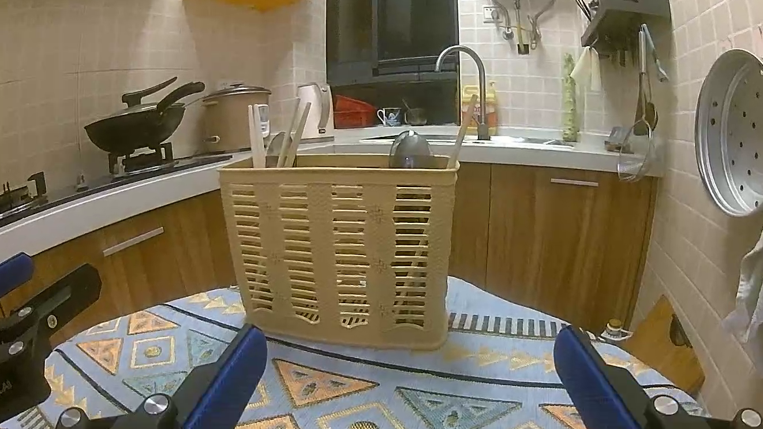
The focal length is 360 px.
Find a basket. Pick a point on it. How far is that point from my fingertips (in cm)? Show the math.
Where the fingertips would meet: pixel (416, 332), depth ~ 12.9 cm
Basket: pixel (339, 242), depth ~ 25.3 cm
Forward = object depth - fingertip depth = 25.3 - 12.9 = 12.4 cm
Right of the fingertips ~ -5.5 cm
Down from the fingertips ~ -3.1 cm
Distance = sqrt(forward**2 + right**2 + down**2) = sqrt(12.4**2 + (-5.5)**2 + (-3.1)**2) = 13.9 cm
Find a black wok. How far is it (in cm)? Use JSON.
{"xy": [137, 127], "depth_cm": 64.8}
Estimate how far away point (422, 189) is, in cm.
23.6
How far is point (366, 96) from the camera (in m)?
1.69
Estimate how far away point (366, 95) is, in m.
1.69
